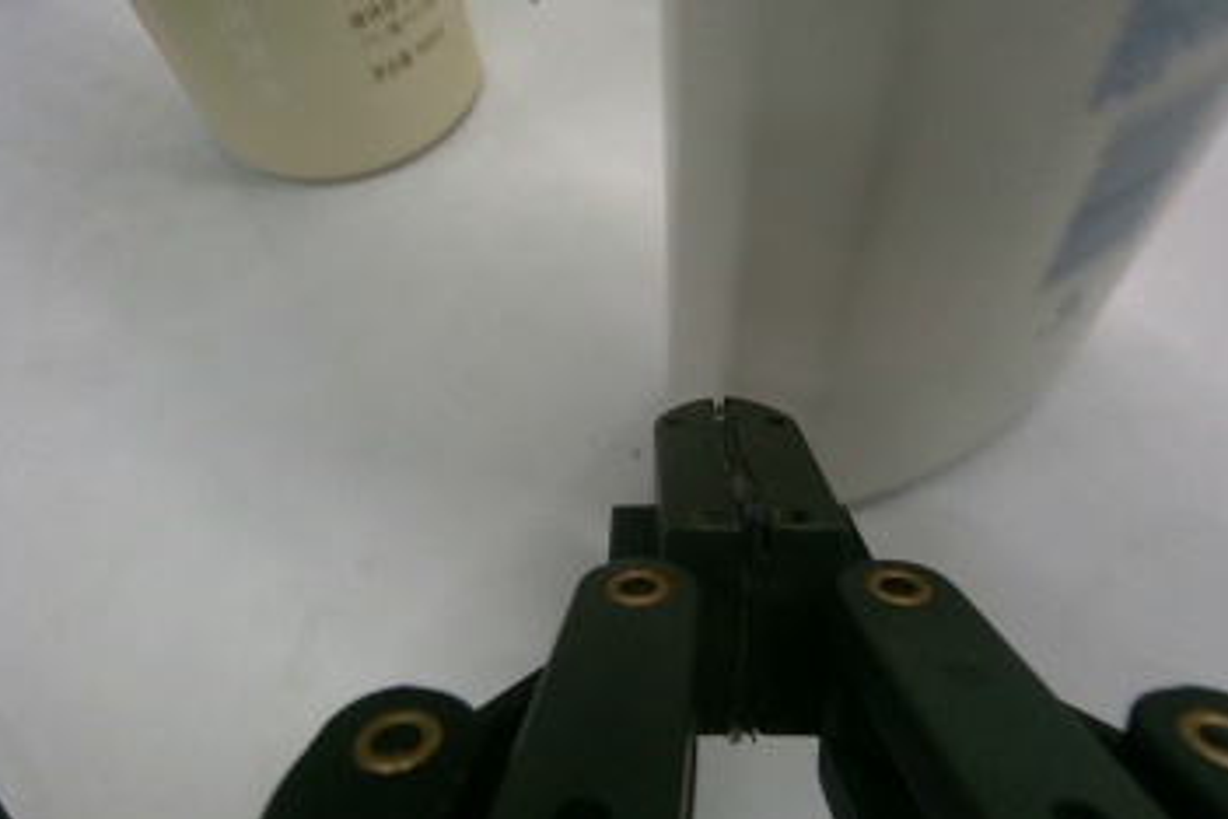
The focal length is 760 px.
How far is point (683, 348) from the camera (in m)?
0.150
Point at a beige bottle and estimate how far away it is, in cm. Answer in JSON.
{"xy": [330, 82], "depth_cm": 18.1}
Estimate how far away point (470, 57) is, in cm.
21.3
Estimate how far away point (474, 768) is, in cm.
5.5
